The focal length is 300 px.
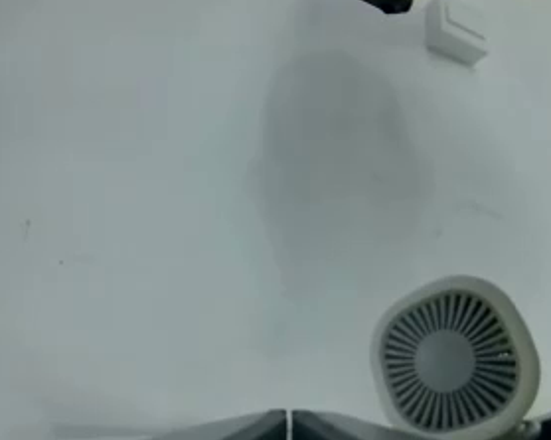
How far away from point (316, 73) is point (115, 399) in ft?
1.49

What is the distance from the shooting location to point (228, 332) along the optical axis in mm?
309

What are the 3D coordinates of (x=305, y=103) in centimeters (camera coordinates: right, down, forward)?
(3.3, -13.6, 34.1)

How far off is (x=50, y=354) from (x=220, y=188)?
11.16 inches

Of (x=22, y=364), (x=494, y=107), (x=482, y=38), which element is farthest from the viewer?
(x=494, y=107)

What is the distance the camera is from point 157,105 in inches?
12.78

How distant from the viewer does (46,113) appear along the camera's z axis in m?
0.31

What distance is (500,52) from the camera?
15.24 inches

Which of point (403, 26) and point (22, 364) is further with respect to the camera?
point (403, 26)

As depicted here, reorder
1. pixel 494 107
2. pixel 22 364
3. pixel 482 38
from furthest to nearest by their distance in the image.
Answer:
1. pixel 494 107
2. pixel 482 38
3. pixel 22 364

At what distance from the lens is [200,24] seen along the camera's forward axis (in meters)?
0.34

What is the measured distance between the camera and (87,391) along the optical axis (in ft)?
0.94

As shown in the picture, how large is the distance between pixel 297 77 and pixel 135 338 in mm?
351

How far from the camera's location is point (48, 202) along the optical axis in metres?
0.30

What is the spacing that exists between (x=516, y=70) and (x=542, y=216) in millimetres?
244

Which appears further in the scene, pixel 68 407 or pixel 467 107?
pixel 467 107

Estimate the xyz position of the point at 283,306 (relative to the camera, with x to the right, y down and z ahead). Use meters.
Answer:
(0.008, 0.095, 0.317)

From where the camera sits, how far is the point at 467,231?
34.9cm

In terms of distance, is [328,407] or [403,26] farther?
[403,26]

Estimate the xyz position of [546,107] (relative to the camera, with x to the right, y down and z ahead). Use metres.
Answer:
(0.452, -0.211, 0.391)

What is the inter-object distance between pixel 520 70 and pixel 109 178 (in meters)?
0.62

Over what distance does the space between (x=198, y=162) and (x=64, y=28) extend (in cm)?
27.3

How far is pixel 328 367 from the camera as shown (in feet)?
1.03
